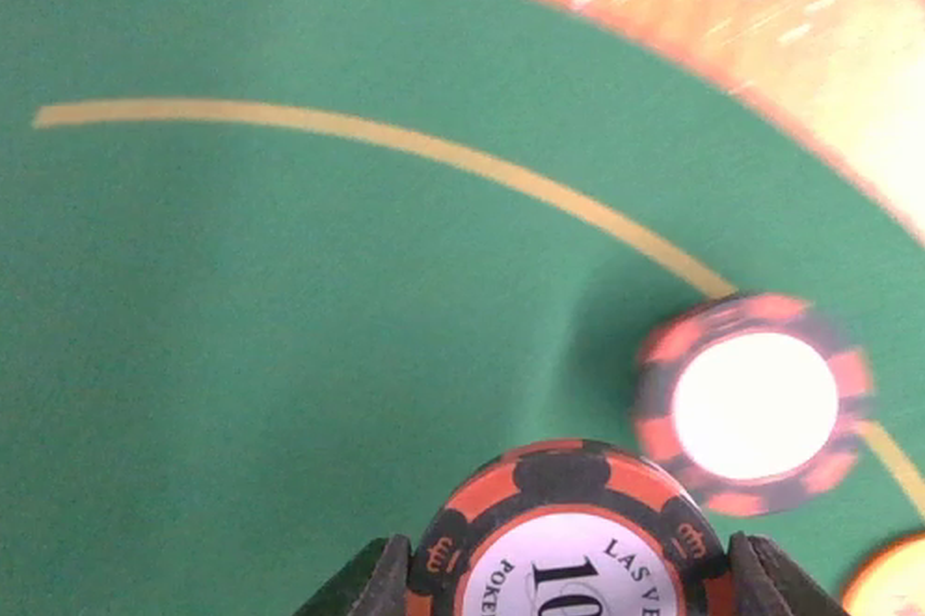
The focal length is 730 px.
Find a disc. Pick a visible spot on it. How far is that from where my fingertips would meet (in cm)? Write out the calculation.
Where the fingertips would meet: pixel (564, 583), depth: about 9.5 cm
Disc: pixel (570, 611), depth: about 8.6 cm
Forward = object depth - fingertip depth = 8.6 - 9.5 = -0.9 cm
Right of the fingertips: about 0.1 cm
Down from the fingertips: about 0.0 cm
Distance = sqrt(forward^2 + right^2 + down^2) = sqrt((-0.9)^2 + 0.1^2 + 0.0^2) = 0.9 cm
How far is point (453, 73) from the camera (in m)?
0.154
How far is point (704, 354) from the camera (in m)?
0.129
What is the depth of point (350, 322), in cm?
15.8
